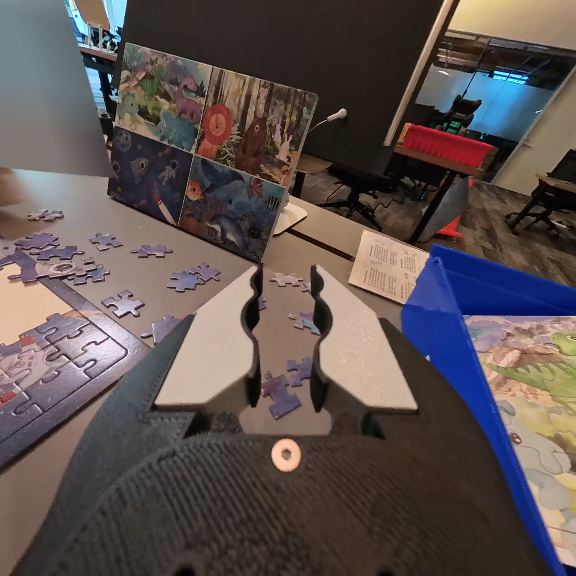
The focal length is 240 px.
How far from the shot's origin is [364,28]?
28.5 cm

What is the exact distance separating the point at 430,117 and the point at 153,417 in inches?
107.17

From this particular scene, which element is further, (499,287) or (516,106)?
(516,106)

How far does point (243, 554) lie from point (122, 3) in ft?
23.82

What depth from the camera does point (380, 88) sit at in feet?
0.96

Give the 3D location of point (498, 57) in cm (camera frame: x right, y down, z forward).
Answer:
(394.6, -431.7, 452.5)

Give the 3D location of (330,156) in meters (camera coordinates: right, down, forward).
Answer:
(0.058, -0.178, 0.328)

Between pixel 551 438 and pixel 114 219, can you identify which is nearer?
pixel 551 438

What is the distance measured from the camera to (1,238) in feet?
0.95

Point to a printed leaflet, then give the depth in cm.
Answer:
(386, 267), 42.6 cm

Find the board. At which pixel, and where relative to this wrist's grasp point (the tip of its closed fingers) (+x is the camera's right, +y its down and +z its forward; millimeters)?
(202, 150), offset (-122, -184, 195)

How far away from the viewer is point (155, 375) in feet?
0.23

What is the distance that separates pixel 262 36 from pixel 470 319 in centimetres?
45.1

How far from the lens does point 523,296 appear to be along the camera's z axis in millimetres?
285

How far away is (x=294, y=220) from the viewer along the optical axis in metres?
0.49

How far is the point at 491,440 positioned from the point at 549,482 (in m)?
0.10

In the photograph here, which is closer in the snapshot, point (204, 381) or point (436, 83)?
point (204, 381)

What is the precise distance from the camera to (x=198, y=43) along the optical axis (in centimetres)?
34.4

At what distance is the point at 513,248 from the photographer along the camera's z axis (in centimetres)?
273.9

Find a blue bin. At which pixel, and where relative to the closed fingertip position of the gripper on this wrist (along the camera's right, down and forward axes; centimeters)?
(451, 312), offset (13.5, 3.4, 4.6)
